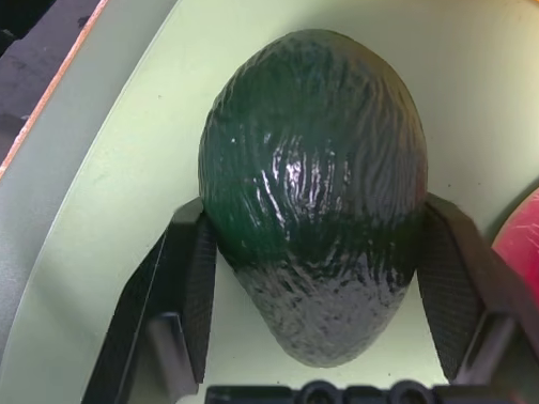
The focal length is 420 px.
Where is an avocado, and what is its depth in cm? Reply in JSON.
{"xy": [312, 167], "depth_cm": 10.1}
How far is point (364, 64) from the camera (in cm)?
10.7
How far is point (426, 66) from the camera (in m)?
0.149
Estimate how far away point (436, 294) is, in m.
0.114
